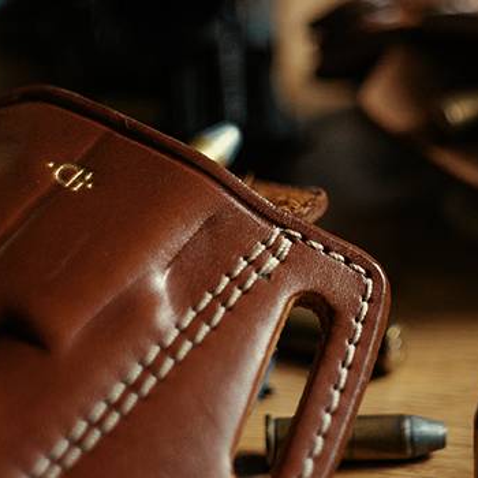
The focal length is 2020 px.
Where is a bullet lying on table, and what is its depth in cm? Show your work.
Position in the image: (373, 437)
Edges: (264, 437), (447, 437)
Size in pixels = 447 − 264 = 183 px
Actual size ≈ 3.8 cm
Depth = focal length × actual size ÷ size in pixels = 2020 × 3.8 ÷ 183 = 41.9 cm
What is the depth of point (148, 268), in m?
0.385
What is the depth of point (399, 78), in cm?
51.0
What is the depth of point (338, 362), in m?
0.387
